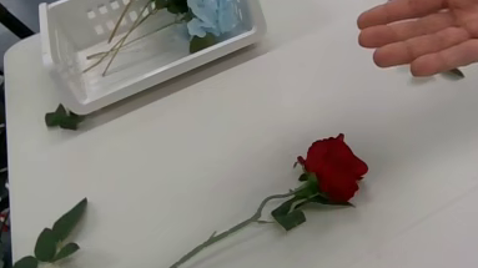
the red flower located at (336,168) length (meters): 0.079
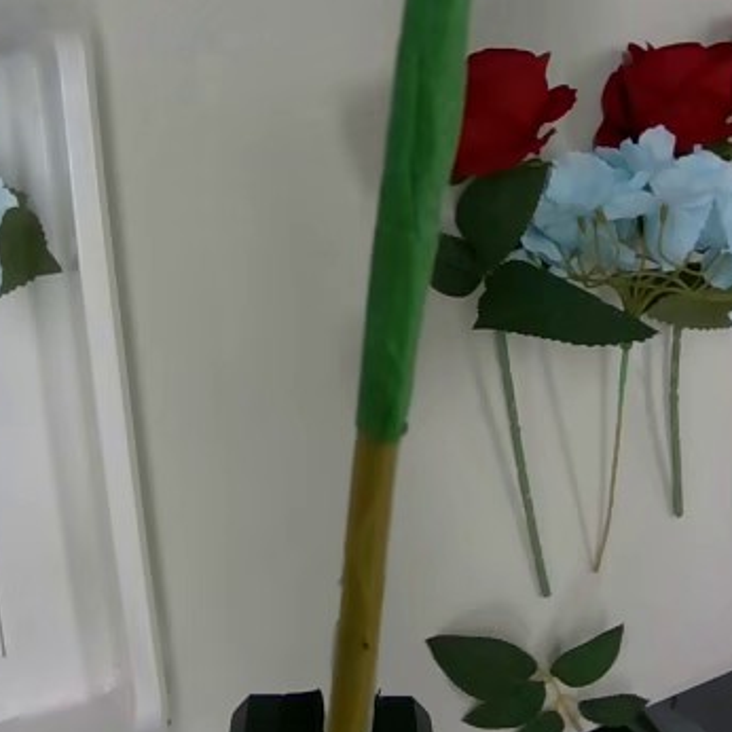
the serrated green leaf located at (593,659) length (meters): 0.046
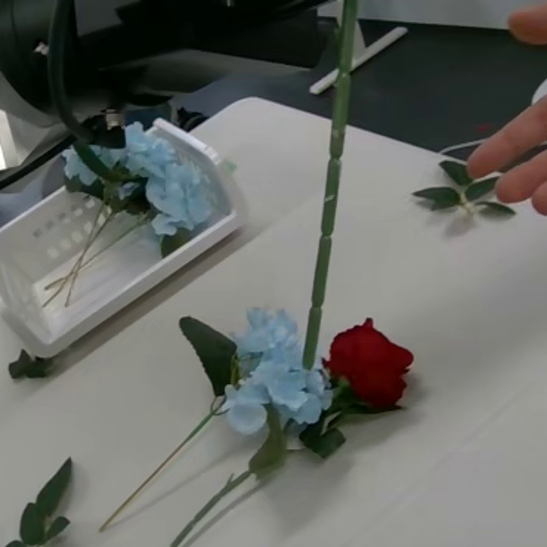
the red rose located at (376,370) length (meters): 0.079
